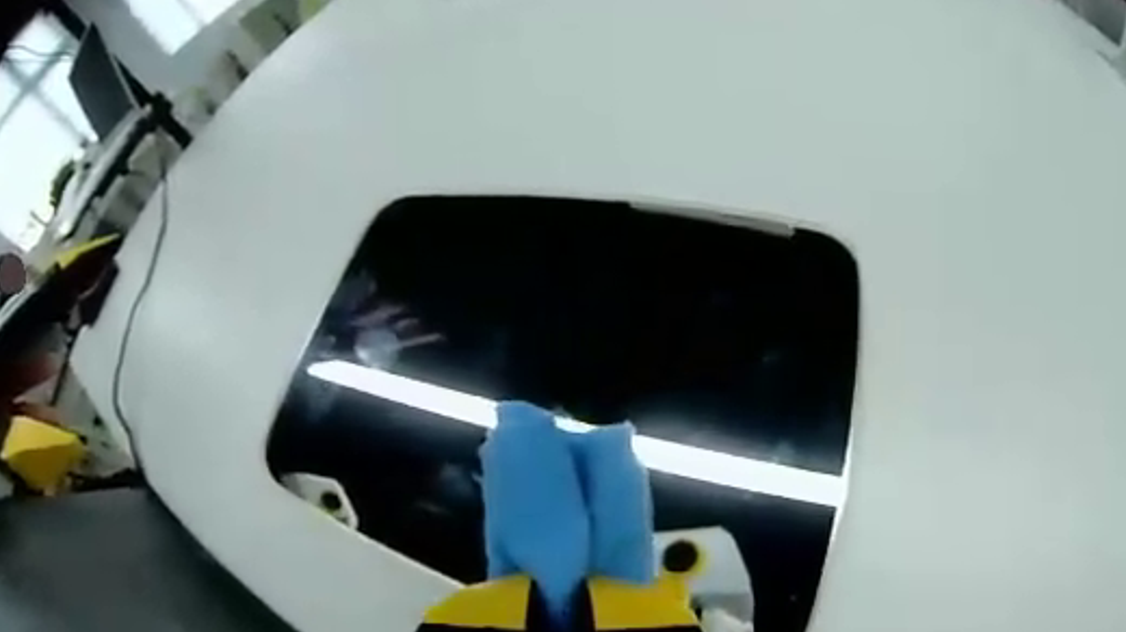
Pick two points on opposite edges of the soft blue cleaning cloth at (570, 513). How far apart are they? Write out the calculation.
True size ≈ 4.4 cm
Endpoints: (484, 517), (653, 510)
Size in the image = √((653 − 484)² + (517 − 510)²) = 169 px
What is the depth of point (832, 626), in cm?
10.1
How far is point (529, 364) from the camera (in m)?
0.162
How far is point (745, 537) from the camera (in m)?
0.117
